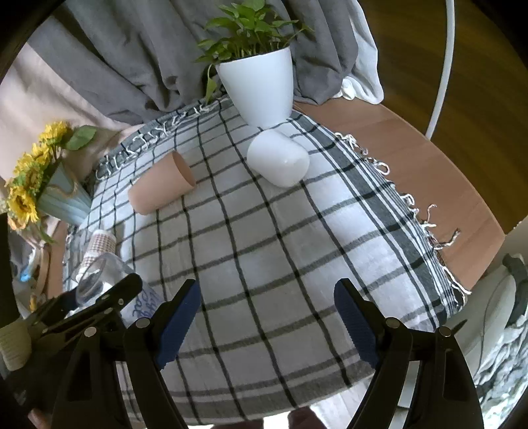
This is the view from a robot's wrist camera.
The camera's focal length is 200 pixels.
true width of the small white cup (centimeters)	8.4
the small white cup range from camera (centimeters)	24.2
